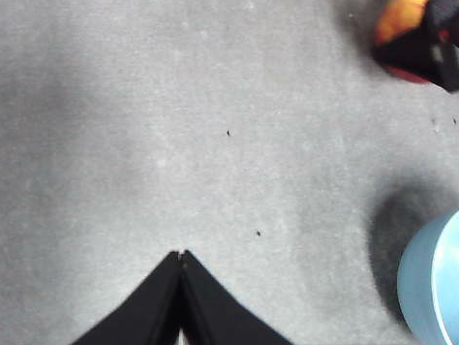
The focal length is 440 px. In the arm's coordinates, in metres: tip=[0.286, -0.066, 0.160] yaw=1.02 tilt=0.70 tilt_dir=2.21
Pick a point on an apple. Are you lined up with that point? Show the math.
Apple: at (413, 16)
Where the gripper would land if lowered straight down: (107, 294)
Offset right in the image ≈ 0.205 m
Offset up in the image ≈ 0.193 m
Image right, in the arm's axes = (cos(yaw), sin(yaw)) = (cos(1.02), sin(1.02)) = (0.523, 0.852)
Image up, in the arm's axes = (-sin(yaw), cos(yaw)) = (-0.852, 0.523)
Move = offset right * image right + offset up * image up = 0.205 * (0.523, 0.852) + 0.193 * (-0.852, 0.523) = (-0.057, 0.276) m
New position = tip + move = (0.286, -0.066) + (-0.057, 0.276) = (0.229, 0.210) m
Length of the move = sqrt((-0.057)^2 + 0.276^2) = 0.282 m
Lined up (within 0.02 m)? 0.282 >= 0.02, so no
